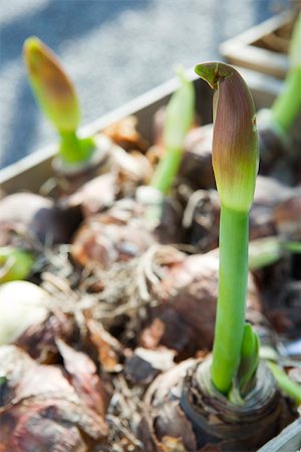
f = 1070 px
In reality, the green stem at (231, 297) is 0.6 inches wide.
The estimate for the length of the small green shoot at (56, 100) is 4.4 inches.
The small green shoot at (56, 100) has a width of 1.2 inches.
